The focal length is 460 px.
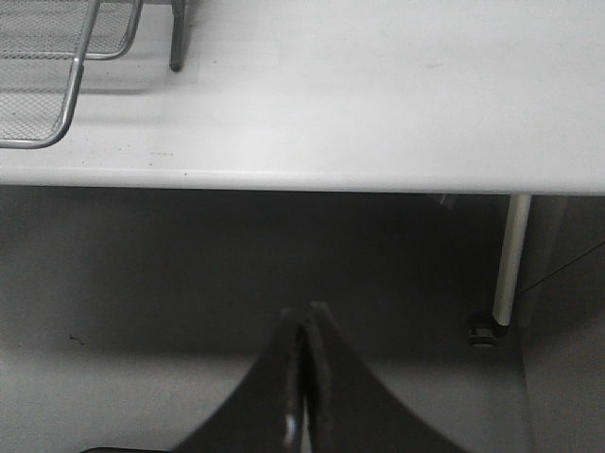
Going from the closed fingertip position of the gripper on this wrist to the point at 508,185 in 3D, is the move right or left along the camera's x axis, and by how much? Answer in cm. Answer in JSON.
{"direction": "right", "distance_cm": 16.5}

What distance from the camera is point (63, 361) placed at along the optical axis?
1035mm

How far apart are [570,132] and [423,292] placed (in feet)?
2.324

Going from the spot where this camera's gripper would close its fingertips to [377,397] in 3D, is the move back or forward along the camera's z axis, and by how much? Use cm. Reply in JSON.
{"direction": "back", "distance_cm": 4.4}

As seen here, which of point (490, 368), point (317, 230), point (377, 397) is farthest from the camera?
point (317, 230)

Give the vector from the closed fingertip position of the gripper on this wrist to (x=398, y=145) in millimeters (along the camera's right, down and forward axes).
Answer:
(78, -92, 278)

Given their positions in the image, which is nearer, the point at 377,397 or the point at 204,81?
the point at 377,397

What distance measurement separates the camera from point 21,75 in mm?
439

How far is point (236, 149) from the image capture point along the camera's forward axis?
399 millimetres

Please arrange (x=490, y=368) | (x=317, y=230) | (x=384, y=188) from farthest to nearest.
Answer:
(x=317, y=230) > (x=490, y=368) > (x=384, y=188)

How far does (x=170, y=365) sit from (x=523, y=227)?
0.775m

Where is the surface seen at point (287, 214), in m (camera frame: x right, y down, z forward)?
(-0.044, -0.005, 1.139)

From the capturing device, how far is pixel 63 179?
1.310ft

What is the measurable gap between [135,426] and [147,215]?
0.478 metres

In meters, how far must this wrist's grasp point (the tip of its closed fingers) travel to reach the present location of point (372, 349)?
0.945

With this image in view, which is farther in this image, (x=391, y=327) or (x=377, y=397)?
(x=391, y=327)

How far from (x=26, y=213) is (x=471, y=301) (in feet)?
3.625

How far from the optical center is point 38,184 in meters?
0.406

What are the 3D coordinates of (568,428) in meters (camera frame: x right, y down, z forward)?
(0.423, 0.342, 0.750)

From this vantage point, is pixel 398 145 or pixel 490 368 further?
pixel 490 368

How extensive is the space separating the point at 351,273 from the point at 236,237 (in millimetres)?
288

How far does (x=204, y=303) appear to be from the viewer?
3.502 ft

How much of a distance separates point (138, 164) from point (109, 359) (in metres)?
0.786

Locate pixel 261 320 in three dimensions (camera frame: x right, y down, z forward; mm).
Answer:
(-101, 235, 1048)

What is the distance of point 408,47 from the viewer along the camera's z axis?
43.8 cm

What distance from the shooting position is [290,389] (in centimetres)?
7.6

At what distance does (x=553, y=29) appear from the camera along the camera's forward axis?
1.448ft
